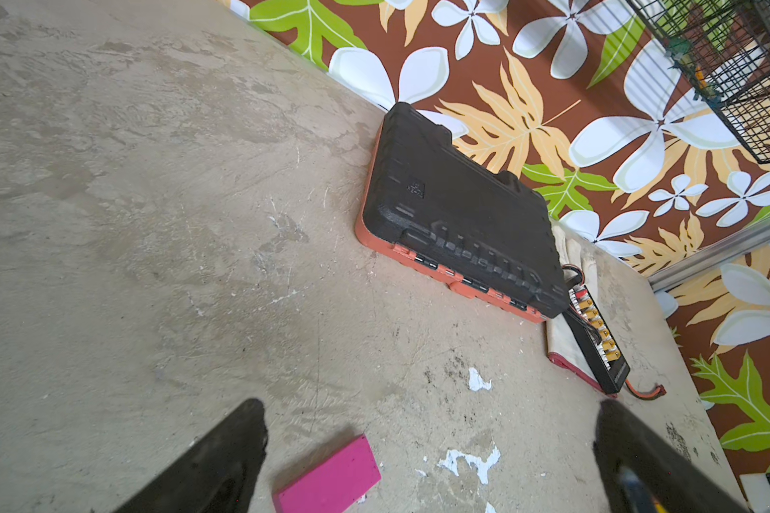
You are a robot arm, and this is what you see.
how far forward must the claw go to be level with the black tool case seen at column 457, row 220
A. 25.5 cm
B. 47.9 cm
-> A
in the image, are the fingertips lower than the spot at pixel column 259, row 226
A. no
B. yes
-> B
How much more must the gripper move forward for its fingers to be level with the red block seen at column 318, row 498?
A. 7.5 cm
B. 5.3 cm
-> B
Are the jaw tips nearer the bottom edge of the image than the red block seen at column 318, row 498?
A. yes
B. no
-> B
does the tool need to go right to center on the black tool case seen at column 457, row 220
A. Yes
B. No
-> A
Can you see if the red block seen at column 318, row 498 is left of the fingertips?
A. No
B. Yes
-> B
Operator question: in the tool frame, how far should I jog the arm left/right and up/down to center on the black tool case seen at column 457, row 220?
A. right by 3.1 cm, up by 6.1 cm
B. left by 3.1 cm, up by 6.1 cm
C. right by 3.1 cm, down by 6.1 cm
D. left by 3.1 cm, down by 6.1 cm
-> C
